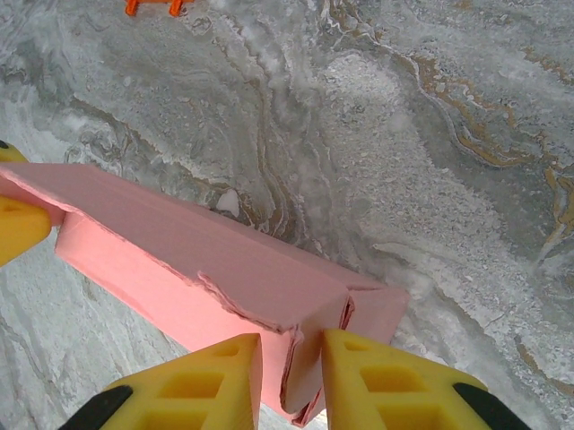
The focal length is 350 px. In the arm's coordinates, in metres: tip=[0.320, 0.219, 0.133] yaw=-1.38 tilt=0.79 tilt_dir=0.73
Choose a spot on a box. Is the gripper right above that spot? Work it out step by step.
Box: pixel (224, 269)
Where the gripper would land: (292, 347)
Offset right in the picture: about -0.019 m
Offset up in the picture: about 0.022 m
Picture right, in the arm's axes = (cos(yaw), sin(yaw)) = (cos(-1.38), sin(-1.38)) = (0.190, -0.982)
Picture up, in the arm's axes = (-sin(yaw), cos(yaw)) = (0.982, 0.190)
Move = offset right * picture right + offset up * picture up = -0.019 * (0.190, -0.982) + 0.022 * (0.982, 0.190) = (0.018, 0.023) m
New position = tip + move = (0.320, 0.219) + (0.018, 0.023) = (0.338, 0.242) m
Length of the move = sqrt(0.018^2 + 0.023^2) = 0.029 m
Lined up (within 0.02 m)? 0.029 >= 0.02, so no
